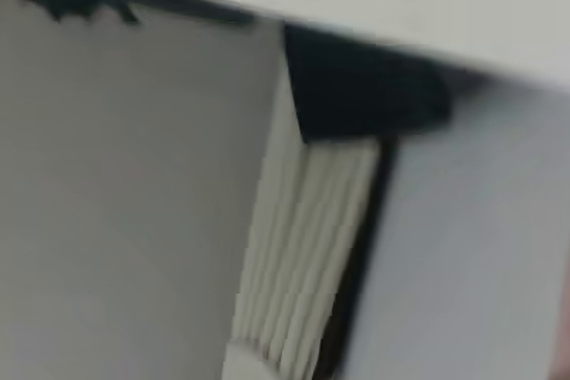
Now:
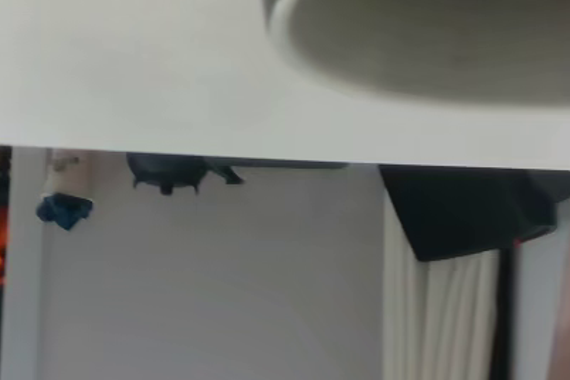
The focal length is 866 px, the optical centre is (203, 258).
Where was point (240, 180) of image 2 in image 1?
[135, 20]
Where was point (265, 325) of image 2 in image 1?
[138, 179]
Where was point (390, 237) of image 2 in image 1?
[280, 108]
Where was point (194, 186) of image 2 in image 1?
[86, 17]
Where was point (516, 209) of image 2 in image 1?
[411, 100]
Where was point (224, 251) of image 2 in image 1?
[107, 96]
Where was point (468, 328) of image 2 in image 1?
[338, 212]
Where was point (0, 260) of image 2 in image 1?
out of view
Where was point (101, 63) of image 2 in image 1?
out of view
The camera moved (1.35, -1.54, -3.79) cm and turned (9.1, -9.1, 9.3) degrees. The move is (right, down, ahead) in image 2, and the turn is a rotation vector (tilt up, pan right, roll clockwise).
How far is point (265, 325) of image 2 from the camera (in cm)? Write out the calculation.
Same point in image 1: (138, 179)
Lens distortion: small
With the camera's turn undone = (138, 179) rotated by (-9.1, 9.1, -9.3) degrees = (275, 317)
Shift in x = 275 - 265 = 10 px
Pixels from centre = 275 - 203 = 72 px
Depth = (focal length · move right - pixels from centre · move ahead) / shift = (866 · 1.35 - 72 · (-3.79)) / 10 = (1169.1 - (-272.88)) / 10 = 1441.98 / 10 = 144.2 cm
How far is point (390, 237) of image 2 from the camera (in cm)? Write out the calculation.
Same point in image 1: (280, 108)
Lens distortion: small
With the camera's turn undone = (280, 108) rotated by (-9.1, 9.1, -9.3) degrees = (404, 223)
Shift in x = 404 - 390 = 14 px
Pixels from centre = 404 - 203 = 201 px
Depth = (focal length · move right - pixels from centre · move ahead) / shift = (866 · 1.35 - 201 · (-3.79)) / 14 = (1169.1 - (-761.79)) / 14 = 1930.89 / 14 = 137.9 cm
